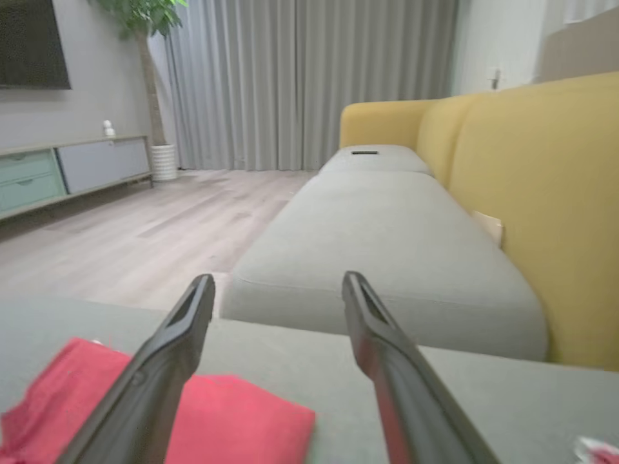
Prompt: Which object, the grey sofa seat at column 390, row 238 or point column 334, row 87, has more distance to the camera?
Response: point column 334, row 87

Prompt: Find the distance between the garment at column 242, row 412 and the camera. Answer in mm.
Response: 223

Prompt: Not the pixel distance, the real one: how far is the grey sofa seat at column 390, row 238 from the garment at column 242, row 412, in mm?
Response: 529

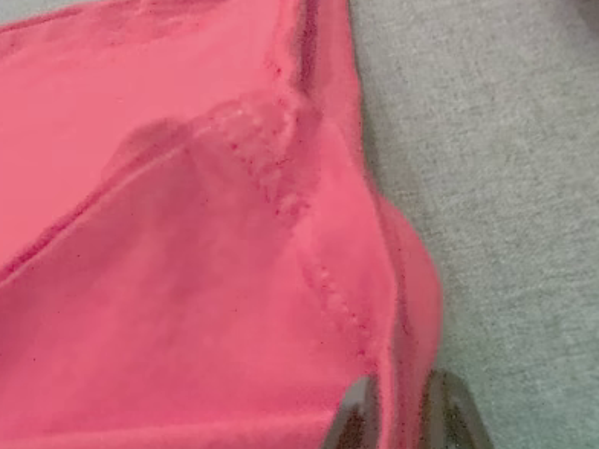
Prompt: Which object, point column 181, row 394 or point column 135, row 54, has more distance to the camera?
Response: point column 135, row 54

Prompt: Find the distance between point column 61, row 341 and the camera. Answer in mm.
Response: 137

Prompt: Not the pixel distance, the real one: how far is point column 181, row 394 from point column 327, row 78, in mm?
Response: 102

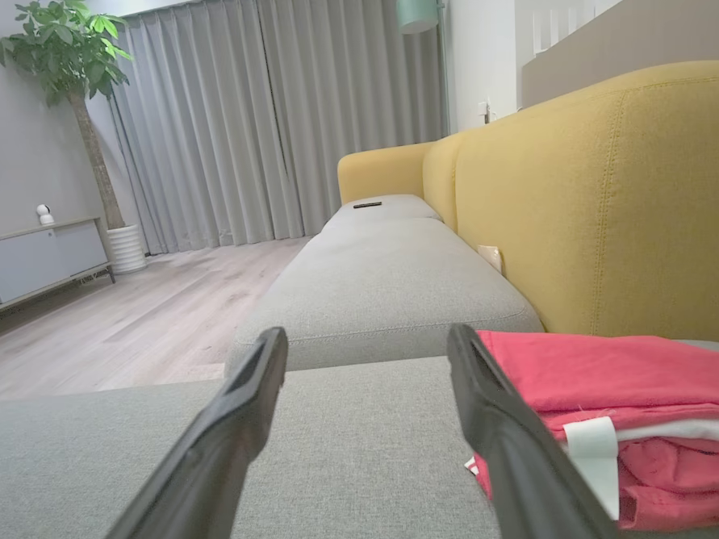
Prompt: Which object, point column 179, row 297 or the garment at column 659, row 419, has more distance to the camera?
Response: point column 179, row 297

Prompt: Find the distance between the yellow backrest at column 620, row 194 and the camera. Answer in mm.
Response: 526

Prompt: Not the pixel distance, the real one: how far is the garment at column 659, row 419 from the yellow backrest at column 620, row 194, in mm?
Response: 407

